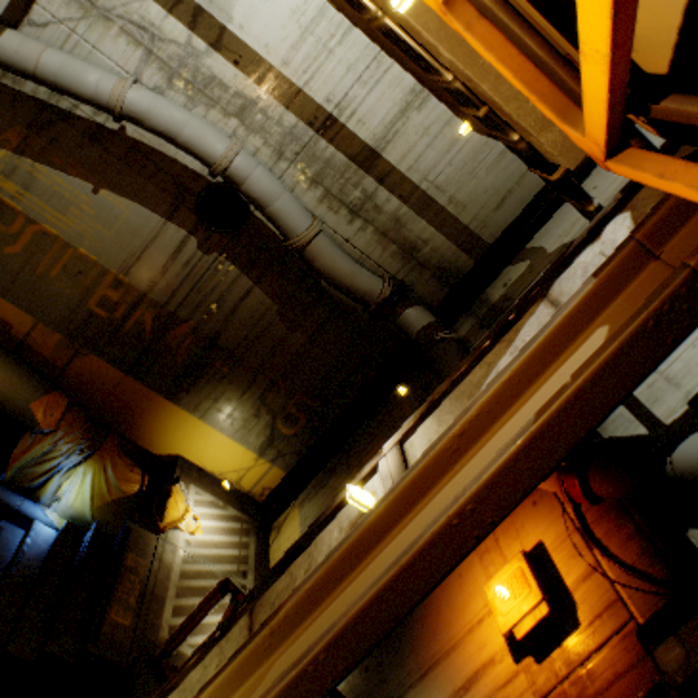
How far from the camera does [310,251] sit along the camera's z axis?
844 centimetres

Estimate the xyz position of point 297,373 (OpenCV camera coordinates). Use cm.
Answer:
(-90, 36, 1067)

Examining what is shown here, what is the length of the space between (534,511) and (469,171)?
521 centimetres

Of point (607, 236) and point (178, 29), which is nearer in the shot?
point (607, 236)

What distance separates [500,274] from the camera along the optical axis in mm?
9700

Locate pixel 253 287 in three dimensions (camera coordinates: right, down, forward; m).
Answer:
(-1.56, -1.04, 9.88)

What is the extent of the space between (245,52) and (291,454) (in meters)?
6.86

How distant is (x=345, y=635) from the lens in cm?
337

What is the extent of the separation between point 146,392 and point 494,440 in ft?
27.2

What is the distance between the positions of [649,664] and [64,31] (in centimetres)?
955

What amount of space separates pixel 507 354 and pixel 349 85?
247 inches

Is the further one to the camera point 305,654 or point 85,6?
point 85,6

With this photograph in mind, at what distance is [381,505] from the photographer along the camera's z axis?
3600 millimetres

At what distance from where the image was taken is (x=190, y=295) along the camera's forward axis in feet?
32.2

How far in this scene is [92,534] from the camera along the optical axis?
8.91 m

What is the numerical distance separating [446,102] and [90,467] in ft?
25.2

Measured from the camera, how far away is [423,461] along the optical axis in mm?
3494

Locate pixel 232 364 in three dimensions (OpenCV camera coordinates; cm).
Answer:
(-198, 19, 1046)

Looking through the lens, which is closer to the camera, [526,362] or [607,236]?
[526,362]

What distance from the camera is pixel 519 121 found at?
351cm

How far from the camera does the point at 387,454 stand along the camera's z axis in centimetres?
422

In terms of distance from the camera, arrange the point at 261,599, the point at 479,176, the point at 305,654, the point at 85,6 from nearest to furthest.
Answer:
the point at 305,654
the point at 261,599
the point at 85,6
the point at 479,176

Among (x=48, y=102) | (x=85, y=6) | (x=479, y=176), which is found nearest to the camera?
(x=85, y=6)
